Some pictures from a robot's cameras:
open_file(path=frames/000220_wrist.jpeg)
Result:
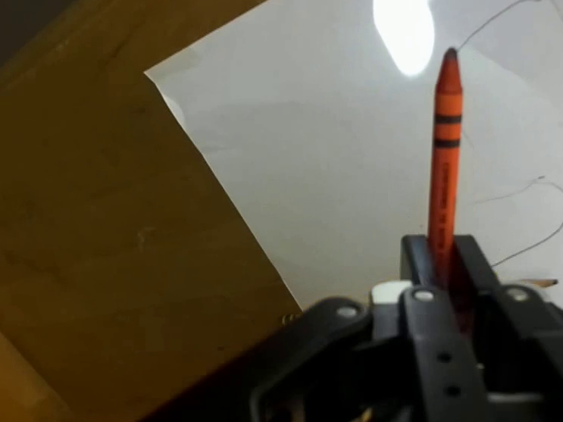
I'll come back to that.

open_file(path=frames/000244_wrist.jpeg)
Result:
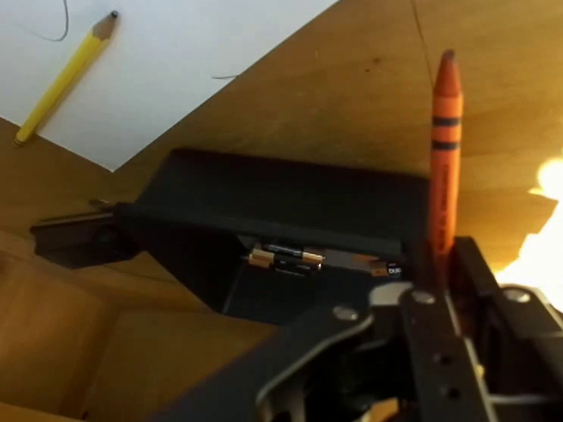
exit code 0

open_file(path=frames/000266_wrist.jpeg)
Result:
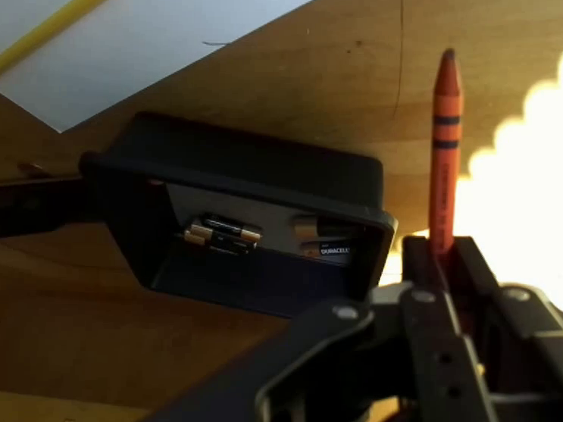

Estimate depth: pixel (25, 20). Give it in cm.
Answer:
29.5 centimeters
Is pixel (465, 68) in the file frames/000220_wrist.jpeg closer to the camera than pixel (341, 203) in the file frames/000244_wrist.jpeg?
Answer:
yes
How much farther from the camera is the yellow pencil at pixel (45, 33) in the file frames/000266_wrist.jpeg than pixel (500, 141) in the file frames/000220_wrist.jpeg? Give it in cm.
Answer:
7.4 centimeters
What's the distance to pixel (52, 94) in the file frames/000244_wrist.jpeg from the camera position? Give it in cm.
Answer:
29.5 centimeters
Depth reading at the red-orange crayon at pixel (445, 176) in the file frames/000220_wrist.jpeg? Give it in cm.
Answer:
14.7 centimeters
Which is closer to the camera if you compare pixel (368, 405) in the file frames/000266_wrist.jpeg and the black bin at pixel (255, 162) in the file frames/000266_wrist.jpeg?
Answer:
pixel (368, 405) in the file frames/000266_wrist.jpeg
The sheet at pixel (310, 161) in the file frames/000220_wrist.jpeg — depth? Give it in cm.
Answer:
27.7 centimeters
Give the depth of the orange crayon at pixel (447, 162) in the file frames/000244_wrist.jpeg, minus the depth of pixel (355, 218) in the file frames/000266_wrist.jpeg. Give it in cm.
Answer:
-13.7 centimeters
